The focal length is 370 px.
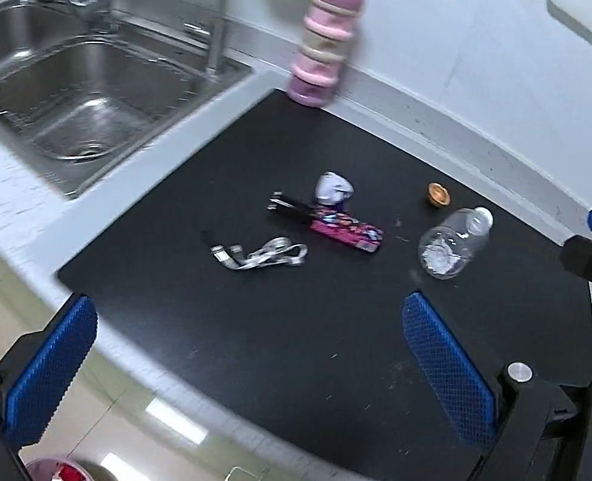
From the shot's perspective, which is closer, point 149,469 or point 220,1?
point 220,1

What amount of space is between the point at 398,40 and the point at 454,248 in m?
0.342

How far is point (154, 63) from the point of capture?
0.545 m

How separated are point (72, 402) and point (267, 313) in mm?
917

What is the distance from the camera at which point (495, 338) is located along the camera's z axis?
37.3 cm

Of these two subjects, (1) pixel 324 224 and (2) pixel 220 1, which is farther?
(2) pixel 220 1

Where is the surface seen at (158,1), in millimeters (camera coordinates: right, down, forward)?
(-274, -493, 607)

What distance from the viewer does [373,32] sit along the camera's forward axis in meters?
0.520

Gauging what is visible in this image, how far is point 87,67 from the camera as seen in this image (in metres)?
0.567

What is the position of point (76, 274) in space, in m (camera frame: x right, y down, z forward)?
(-0.193, 0.036, 0.286)

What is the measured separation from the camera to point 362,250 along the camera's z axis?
1.319 feet

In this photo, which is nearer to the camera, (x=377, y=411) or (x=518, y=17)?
(x=377, y=411)

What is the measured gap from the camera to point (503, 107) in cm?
50.9

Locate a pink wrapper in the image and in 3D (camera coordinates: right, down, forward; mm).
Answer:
[346,231], at (54, -9, 387)

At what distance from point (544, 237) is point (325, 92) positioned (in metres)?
0.447

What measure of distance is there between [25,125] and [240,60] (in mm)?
420

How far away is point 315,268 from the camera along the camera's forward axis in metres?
0.370

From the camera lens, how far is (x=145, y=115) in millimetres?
621
